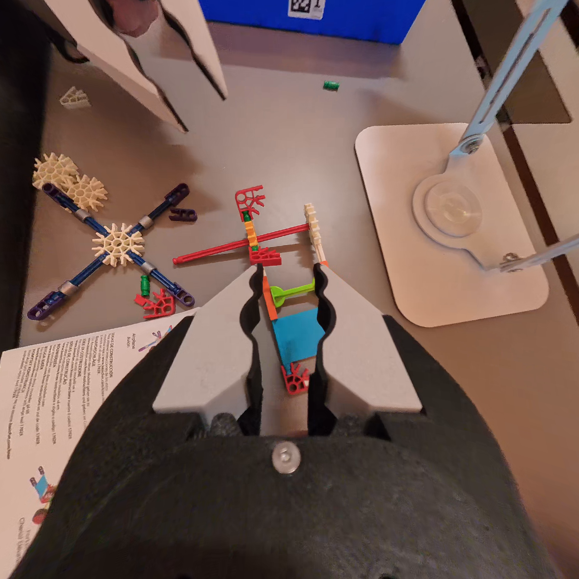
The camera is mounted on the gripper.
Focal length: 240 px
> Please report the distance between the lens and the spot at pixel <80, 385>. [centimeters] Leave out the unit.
16.5
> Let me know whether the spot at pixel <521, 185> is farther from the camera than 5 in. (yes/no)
Yes.
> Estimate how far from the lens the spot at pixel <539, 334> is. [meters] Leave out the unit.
0.239
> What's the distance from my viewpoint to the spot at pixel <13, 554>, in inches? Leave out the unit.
5.5
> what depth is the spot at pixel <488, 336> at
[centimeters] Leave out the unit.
23.2
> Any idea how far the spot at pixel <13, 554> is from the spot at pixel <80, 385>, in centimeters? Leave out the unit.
9.1
